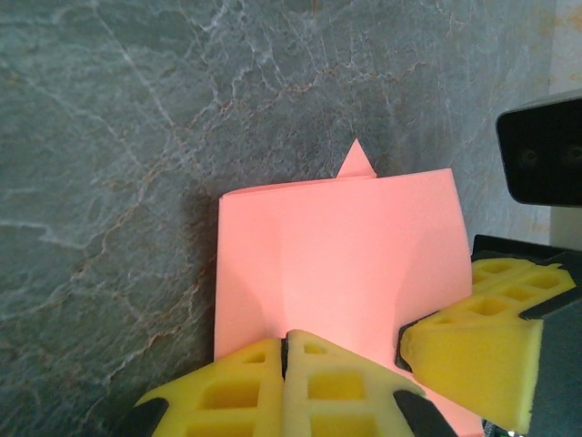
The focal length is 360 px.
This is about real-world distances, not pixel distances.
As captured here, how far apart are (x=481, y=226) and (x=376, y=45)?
0.186 meters

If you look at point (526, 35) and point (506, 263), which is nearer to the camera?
point (506, 263)

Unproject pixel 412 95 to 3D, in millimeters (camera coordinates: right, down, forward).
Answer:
(52, -51, 146)

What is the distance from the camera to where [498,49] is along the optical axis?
243mm

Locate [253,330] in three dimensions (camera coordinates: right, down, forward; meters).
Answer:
(-0.008, 0.026, 0.084)

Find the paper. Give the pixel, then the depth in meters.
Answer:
(336,256), 0.099 meters

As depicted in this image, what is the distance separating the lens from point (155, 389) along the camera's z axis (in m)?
0.066

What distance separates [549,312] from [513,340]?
1.3cm

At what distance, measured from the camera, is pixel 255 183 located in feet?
0.282

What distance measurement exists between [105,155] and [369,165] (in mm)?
90

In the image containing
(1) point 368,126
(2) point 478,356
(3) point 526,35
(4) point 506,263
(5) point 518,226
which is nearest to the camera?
(2) point 478,356

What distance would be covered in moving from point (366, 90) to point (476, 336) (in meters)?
0.083

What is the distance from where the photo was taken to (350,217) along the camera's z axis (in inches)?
3.98

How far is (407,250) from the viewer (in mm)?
114

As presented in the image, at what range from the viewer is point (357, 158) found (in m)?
0.119

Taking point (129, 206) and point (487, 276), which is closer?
point (129, 206)

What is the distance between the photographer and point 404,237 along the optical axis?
11.3 centimetres

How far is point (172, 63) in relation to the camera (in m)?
0.067
